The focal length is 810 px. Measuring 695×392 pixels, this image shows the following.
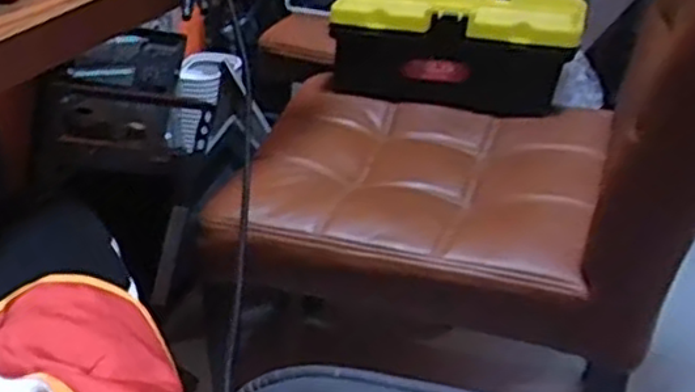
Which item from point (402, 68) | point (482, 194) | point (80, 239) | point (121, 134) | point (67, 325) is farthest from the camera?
point (121, 134)

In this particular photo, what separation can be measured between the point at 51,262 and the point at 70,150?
17.50 inches

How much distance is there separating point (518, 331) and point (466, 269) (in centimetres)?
8.7

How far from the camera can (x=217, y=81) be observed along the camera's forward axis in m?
1.496

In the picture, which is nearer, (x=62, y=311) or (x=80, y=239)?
(x=62, y=311)

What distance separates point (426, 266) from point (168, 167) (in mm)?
521

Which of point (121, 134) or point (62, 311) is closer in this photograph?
point (62, 311)

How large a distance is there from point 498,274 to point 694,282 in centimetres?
70.6

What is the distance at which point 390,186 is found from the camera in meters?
0.999

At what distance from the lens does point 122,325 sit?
59.6 cm

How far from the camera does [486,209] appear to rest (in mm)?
979

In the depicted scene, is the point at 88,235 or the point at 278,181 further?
the point at 278,181

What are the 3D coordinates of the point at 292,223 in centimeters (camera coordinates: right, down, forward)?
(-6.4, 3.1, 92.6)

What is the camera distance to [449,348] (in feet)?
4.233

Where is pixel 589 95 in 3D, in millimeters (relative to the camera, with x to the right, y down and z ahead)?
(302, -124, 1198)

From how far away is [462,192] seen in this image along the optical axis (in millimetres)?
988

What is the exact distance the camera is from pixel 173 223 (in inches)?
48.40

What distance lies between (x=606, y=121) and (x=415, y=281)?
0.348 metres

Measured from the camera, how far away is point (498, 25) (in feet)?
3.411

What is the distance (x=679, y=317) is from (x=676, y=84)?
82.7 cm

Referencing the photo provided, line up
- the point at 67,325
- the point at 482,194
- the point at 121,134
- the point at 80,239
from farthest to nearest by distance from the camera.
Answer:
the point at 121,134 > the point at 482,194 > the point at 80,239 > the point at 67,325

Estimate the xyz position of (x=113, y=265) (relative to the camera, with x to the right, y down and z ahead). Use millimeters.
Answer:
(-213, 61, 714)

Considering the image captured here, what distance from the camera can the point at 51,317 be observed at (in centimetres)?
56.3
